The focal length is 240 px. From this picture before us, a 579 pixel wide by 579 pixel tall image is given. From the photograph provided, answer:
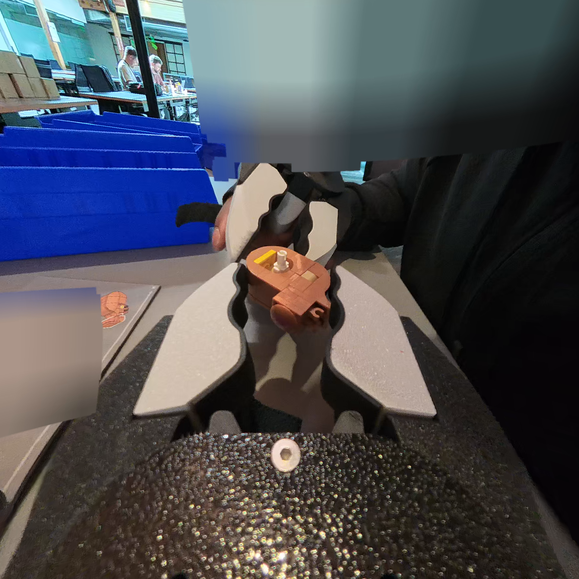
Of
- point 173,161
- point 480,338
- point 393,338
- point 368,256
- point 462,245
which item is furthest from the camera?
point 173,161

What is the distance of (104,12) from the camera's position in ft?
14.468

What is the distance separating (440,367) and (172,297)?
25.4 cm

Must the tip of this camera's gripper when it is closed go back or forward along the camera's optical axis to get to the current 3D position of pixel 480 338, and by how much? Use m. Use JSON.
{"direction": "forward", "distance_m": 0.059}

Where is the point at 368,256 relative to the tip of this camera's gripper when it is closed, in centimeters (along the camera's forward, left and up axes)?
(22.8, -12.2, 3.9)

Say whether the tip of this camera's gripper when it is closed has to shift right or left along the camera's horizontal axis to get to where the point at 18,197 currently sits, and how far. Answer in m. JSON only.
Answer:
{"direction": "left", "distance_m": 0.265}

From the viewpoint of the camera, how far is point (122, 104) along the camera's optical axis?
3.221 m

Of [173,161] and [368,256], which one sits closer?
[368,256]

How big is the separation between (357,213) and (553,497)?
30.8cm

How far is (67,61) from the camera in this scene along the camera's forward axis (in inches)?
172.30

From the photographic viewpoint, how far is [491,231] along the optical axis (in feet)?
0.643

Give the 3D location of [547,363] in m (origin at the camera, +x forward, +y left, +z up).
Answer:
(0.153, -0.162, -0.046)

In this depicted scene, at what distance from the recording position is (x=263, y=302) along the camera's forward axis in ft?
0.431

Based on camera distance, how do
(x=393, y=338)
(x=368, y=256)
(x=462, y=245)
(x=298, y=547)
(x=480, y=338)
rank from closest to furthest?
(x=298, y=547), (x=393, y=338), (x=480, y=338), (x=462, y=245), (x=368, y=256)

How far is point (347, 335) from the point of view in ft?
0.271

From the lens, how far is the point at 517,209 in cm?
18.1

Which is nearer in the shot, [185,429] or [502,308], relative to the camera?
[185,429]

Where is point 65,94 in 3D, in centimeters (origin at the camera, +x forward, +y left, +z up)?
(366.4, 338.1, 294.5)

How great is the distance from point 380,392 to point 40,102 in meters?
3.052

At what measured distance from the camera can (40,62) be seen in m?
3.829

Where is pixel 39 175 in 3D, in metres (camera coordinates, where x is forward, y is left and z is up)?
(0.233, 0.239, 0.109)

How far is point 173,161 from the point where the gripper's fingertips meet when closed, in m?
0.419

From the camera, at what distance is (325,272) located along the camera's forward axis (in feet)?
0.423

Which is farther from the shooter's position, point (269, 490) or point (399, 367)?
point (399, 367)

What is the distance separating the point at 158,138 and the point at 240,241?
0.405 m

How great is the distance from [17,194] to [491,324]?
442 millimetres

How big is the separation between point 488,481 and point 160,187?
33.3cm
